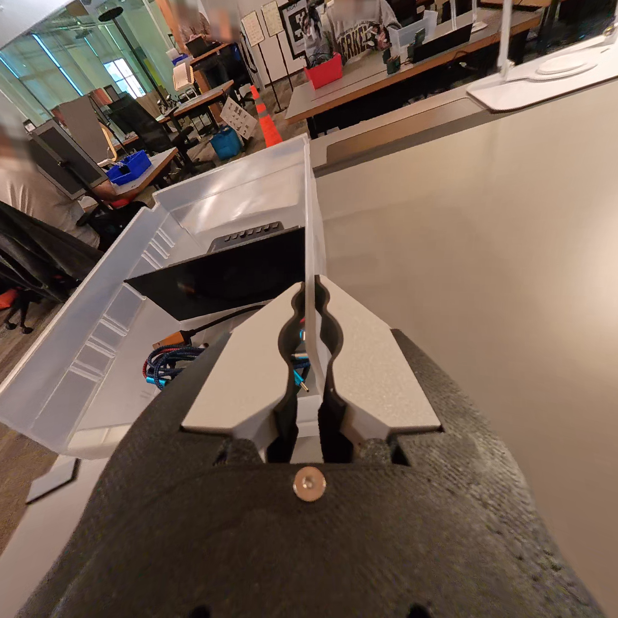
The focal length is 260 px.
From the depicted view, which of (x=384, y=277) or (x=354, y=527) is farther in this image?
(x=384, y=277)

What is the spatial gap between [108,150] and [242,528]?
2.891 metres

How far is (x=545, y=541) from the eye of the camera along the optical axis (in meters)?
0.046

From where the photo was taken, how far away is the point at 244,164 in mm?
318

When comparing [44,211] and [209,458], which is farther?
[44,211]

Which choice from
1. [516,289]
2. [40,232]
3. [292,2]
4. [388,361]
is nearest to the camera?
[388,361]

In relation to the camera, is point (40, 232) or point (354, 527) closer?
point (354, 527)

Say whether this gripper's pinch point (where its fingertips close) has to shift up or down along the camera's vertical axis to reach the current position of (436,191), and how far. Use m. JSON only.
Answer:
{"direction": "up", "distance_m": 0.127}

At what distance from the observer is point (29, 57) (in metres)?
4.562

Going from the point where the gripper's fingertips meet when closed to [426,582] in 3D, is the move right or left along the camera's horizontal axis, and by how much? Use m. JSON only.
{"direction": "right", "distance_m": 0.018}

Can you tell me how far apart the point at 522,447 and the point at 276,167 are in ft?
1.125

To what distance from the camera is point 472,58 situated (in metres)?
1.255

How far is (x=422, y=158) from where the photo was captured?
374mm

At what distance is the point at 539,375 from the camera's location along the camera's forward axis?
0.164 m

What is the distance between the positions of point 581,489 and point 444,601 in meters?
0.154

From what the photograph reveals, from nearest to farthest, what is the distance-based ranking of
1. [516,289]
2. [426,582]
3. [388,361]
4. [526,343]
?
[426,582] < [388,361] < [526,343] < [516,289]

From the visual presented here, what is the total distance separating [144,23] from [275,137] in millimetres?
4293

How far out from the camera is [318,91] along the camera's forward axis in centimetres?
160.3

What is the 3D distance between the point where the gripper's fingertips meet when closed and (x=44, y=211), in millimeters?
2133

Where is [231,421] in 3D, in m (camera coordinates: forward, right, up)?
(0.066, -0.020, -0.029)

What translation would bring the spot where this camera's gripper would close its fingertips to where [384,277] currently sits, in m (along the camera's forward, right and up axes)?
(0.104, 0.074, 0.015)

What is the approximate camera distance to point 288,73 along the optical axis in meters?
4.749

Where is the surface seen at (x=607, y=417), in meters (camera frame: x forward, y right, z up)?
(0.142, 0.163, -0.059)

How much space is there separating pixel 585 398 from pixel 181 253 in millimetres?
405

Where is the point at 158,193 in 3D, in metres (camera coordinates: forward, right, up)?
(0.336, -0.195, 0.149)

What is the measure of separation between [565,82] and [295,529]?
60.4 cm

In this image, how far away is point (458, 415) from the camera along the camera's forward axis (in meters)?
0.067
